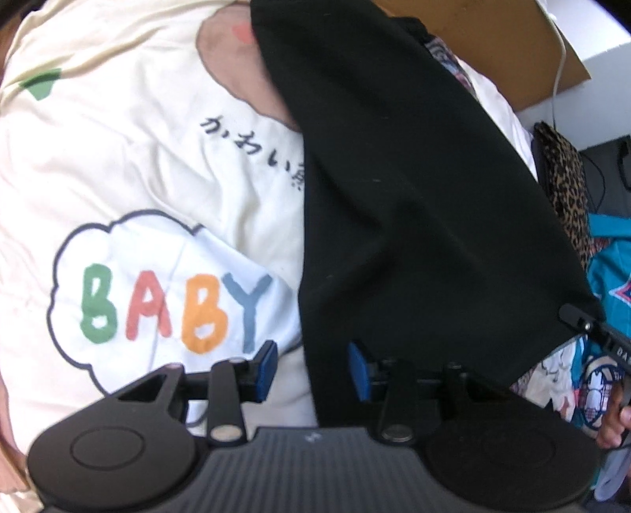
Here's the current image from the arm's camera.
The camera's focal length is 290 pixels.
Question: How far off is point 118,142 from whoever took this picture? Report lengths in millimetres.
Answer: 126

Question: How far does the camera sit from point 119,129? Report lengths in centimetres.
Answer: 12.6

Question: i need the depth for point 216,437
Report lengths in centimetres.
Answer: 5.4

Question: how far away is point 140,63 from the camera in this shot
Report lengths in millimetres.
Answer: 132

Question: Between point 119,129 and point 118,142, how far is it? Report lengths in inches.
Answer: 0.3

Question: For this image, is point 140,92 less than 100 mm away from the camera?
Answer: no

